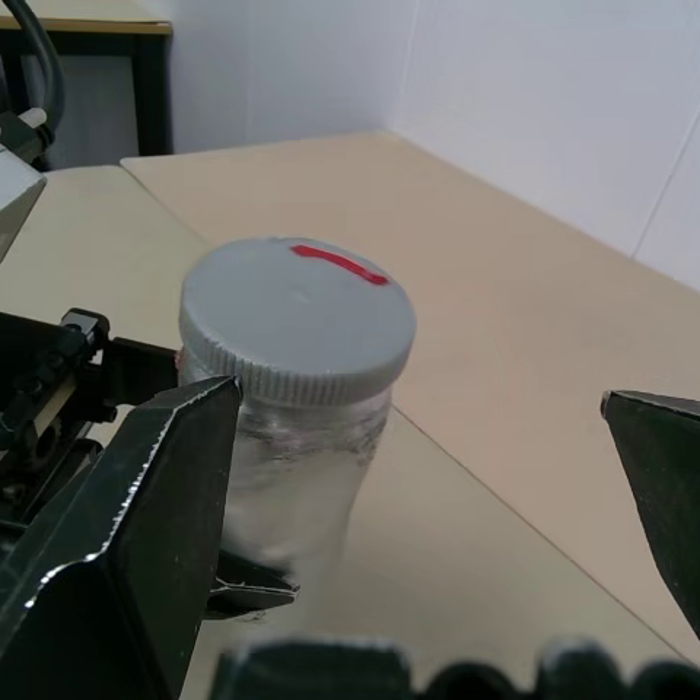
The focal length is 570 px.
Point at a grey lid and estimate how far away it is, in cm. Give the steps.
Location: (298, 317)
Endpoints: (180, 321), (414, 321)
Apparent size = 414 − 180 = 234 px
True size ≈ 5.0 cm
Distance = focal length × true size ÷ apparent size = 570 × 5.0 ÷ 234 = 12.2 cm
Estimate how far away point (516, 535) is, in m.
0.292
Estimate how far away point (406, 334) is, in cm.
11.9
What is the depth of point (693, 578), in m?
0.076
